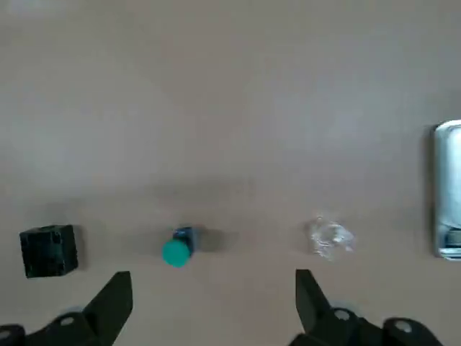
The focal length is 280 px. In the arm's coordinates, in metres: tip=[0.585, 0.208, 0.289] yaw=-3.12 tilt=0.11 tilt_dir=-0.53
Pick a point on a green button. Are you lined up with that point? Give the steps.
Green button: at (175, 252)
Spot straight below the gripper: (243, 198)
Offset right in the image ≈ -0.089 m
Offset up in the image ≈ -0.064 m
Image right, in the arm's axes = (cos(yaw), sin(yaw)) = (cos(-3.12), sin(-3.12)) = (-1.000, -0.022)
Image up, in the arm's axes = (-sin(yaw), cos(yaw)) = (0.022, -1.000)
Move = offset right * image right + offset up * image up = -0.089 * (-1.000, -0.022) + (-0.064) * (0.022, -1.000) = (0.088, 0.066) m
Goal = tip + move = (0.585, 0.208) + (0.088, 0.066) = (0.673, 0.274) m
Length of the move = sqrt(0.088^2 + 0.066^2) = 0.110 m
Lined up (within 0.02 m)? 0.110 >= 0.02, so no
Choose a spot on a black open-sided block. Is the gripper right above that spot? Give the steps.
Black open-sided block: at (48, 248)
Spot straight below the gripper: (243, 198)
Offset right in the image ≈ -0.312 m
Offset up in the image ≈ -0.078 m
Image right, in the arm's axes = (cos(yaw), sin(yaw)) = (cos(-3.12), sin(-3.12)) = (-1.000, -0.022)
Image up, in the arm's axes = (-sin(yaw), cos(yaw)) = (0.022, -1.000)
Move = offset right * image right + offset up * image up = -0.312 * (-1.000, -0.022) + (-0.078) * (0.022, -1.000) = (0.310, 0.085) m
Goal = tip + move = (0.585, 0.208) + (0.310, 0.085) = (0.895, 0.293) m
Length of the move = sqrt(0.310^2 + 0.085^2) = 0.321 m
Lined up (within 0.02 m)? 0.321 >= 0.02, so no
